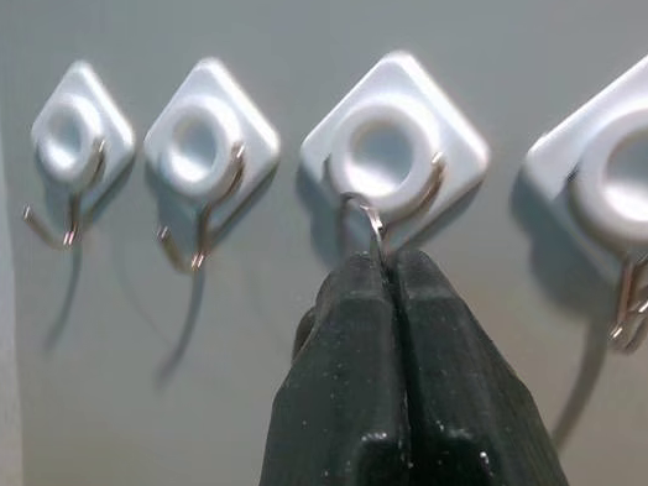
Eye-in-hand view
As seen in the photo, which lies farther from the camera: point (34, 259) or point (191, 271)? I'd go with point (34, 259).
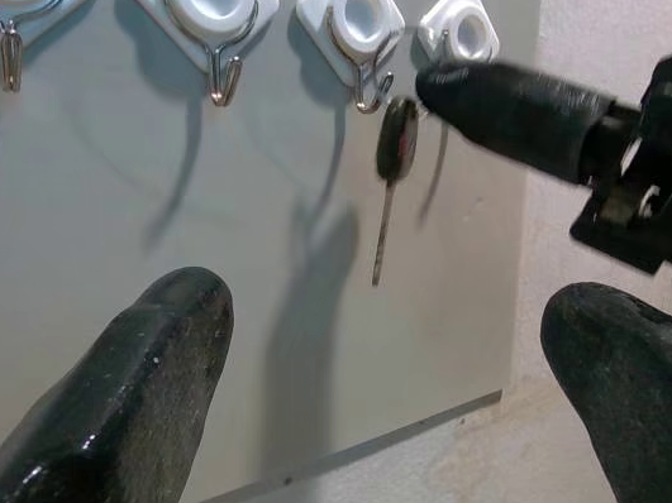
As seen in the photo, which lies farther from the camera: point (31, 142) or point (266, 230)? I'd go with point (266, 230).
